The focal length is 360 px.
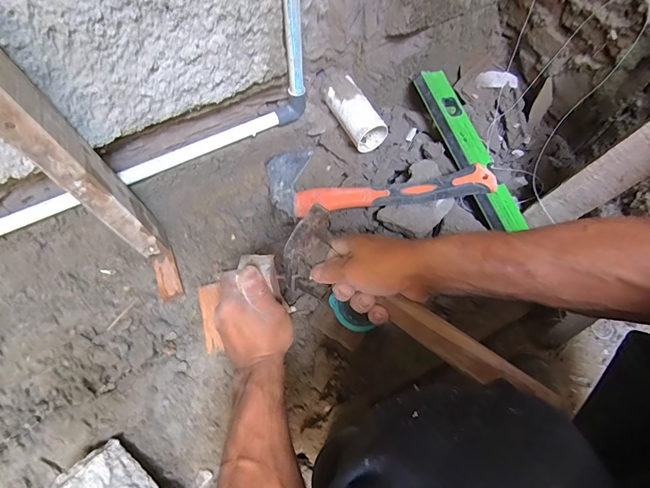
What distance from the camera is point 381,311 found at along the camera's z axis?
37.0cm

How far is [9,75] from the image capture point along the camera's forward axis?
342 millimetres

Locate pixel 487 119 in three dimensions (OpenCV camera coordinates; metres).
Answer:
(0.329, -0.251, 0.730)

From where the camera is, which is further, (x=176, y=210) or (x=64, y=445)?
(x=176, y=210)

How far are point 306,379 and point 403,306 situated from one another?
25.5 centimetres

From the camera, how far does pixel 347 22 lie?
1.812 feet

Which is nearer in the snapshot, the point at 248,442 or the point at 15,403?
the point at 248,442

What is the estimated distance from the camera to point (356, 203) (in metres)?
0.61

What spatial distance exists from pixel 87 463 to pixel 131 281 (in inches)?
10.93

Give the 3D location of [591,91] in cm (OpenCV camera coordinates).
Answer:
(44.5, -25.4, 60.3)

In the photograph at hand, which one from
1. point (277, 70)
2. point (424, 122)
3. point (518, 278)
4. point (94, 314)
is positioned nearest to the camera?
point (518, 278)

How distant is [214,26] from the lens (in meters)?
0.44

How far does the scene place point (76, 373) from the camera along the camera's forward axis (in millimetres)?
574

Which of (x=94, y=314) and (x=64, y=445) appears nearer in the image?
(x=64, y=445)

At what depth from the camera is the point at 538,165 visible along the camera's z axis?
64.5 cm

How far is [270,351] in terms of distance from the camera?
404 millimetres

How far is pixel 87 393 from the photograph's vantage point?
0.55 m

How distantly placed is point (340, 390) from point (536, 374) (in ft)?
0.99

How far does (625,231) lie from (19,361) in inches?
32.05

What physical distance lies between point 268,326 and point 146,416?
0.948 feet

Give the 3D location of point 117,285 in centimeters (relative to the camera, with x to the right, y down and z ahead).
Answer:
(-36.5, 7.4, 63.4)

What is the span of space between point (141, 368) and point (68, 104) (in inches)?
15.04

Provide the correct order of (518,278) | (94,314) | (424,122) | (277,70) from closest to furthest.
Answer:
(518,278), (277,70), (94,314), (424,122)
